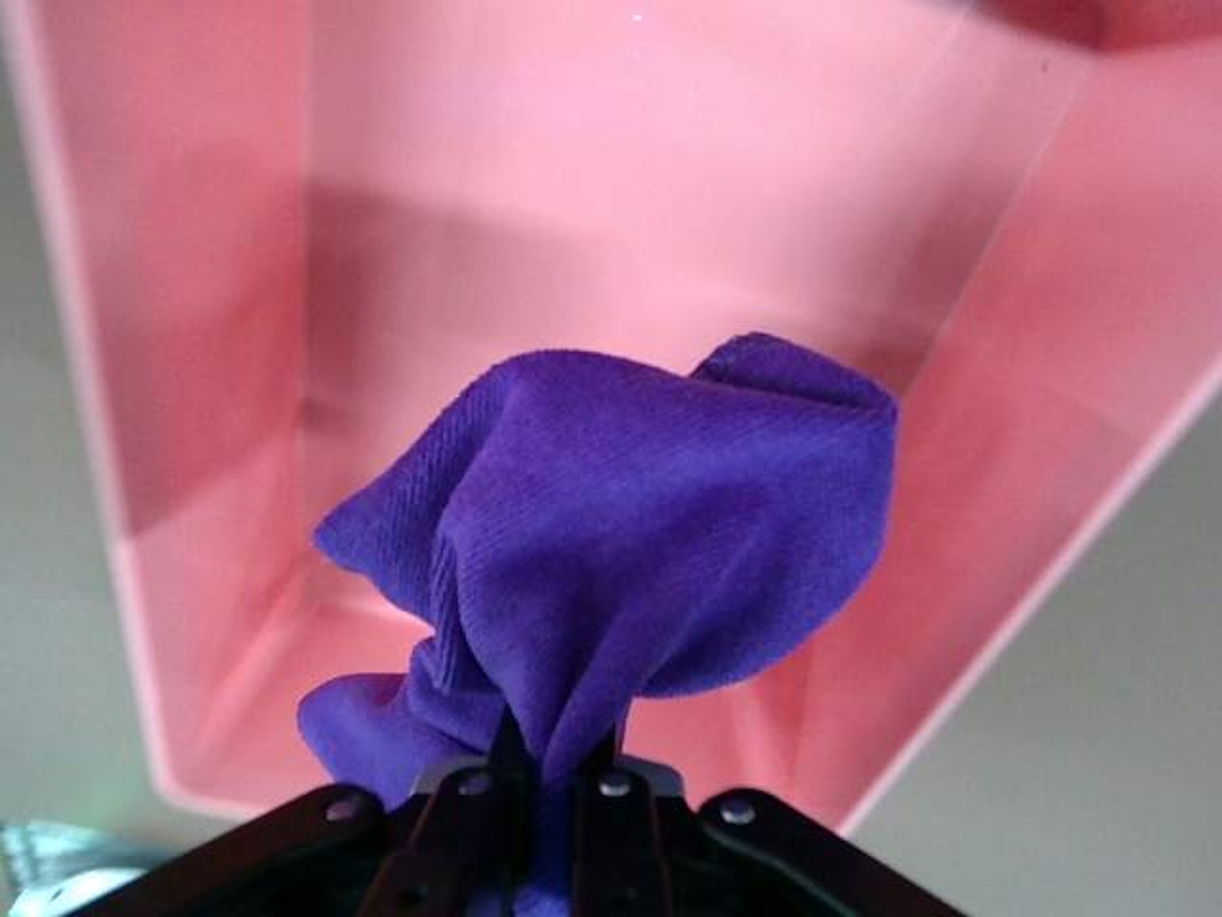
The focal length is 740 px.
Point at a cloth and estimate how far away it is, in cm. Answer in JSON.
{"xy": [631, 533], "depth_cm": 13.7}
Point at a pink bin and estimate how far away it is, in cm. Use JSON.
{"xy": [573, 153], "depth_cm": 22.3}
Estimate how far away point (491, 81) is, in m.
0.21
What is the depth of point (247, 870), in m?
0.10
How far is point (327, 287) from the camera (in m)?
0.25
